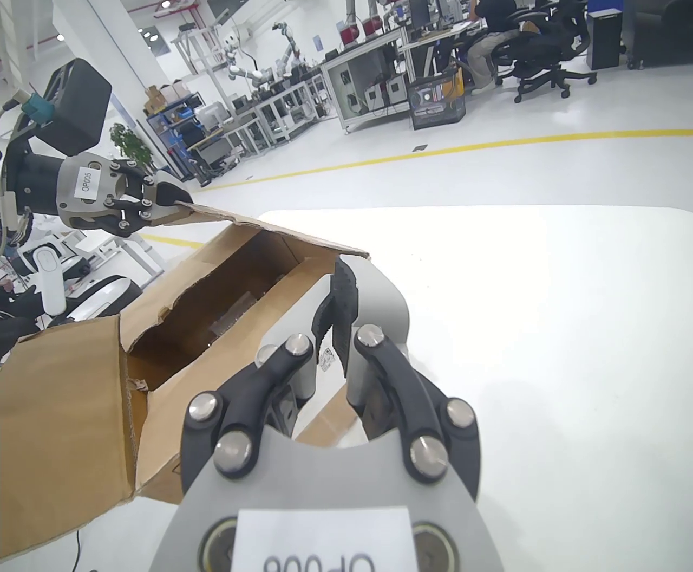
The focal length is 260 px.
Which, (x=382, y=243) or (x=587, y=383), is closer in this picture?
(x=587, y=383)

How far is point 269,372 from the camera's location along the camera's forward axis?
0.257 ft

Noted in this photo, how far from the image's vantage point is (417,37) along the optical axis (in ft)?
8.101

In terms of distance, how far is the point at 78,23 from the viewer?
3828 mm

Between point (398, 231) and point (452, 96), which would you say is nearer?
point (398, 231)

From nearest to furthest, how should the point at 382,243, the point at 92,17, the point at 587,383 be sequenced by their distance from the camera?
1. the point at 587,383
2. the point at 382,243
3. the point at 92,17

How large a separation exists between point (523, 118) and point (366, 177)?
1371 millimetres

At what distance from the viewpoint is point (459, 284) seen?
0.371m

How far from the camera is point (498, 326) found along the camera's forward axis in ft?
1.002

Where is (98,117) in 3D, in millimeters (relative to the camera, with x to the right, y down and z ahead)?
(-183, -128, 191)

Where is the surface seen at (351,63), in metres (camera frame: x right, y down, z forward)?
(0.219, -2.624, 2.999)

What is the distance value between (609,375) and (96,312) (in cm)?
239.3

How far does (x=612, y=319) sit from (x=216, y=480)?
385 mm

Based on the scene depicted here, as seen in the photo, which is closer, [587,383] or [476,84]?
[587,383]

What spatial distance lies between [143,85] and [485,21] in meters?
5.992

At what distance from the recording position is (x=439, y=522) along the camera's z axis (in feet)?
0.164

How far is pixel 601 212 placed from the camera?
1.152 ft

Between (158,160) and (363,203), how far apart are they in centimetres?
569.7

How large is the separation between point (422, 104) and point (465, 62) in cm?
87.6

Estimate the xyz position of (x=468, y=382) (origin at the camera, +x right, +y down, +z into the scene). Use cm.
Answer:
(14.8, 11.1, 27.8)

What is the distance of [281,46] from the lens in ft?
15.232

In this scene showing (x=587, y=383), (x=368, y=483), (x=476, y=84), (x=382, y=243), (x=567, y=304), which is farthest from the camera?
(x=476, y=84)

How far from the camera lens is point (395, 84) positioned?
2906 mm
